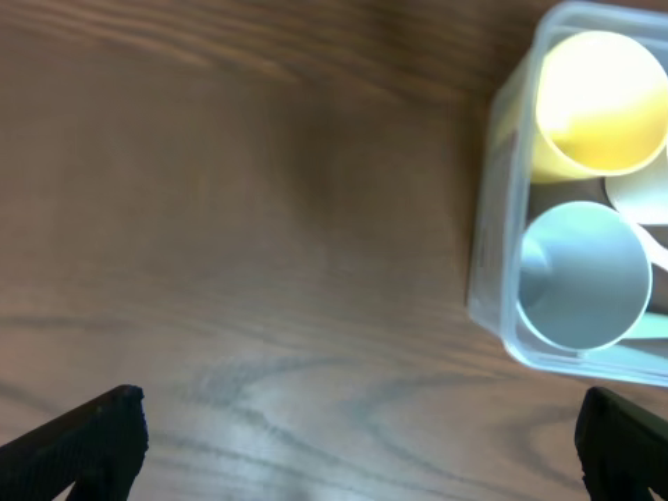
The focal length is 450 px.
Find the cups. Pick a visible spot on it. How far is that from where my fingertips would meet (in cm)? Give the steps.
Where the fingertips would meet: pixel (351, 411), depth ≈ 9.5 cm
Cups: pixel (600, 100), depth ≈ 26.0 cm
Forward = object depth − fingertip depth = 26.0 − 9.5 = 16.5 cm
Right of the fingertips ≈ 14.3 cm
Down from the fingertips ≈ -12.1 cm
Distance = √(forward² + right² + down²) = √(16.5² + 14.3² + (-12.1)²) = 25.0 cm
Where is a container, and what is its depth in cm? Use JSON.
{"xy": [498, 279], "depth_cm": 22.8}
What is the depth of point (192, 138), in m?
0.30
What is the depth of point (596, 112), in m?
0.27
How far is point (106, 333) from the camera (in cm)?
29.5
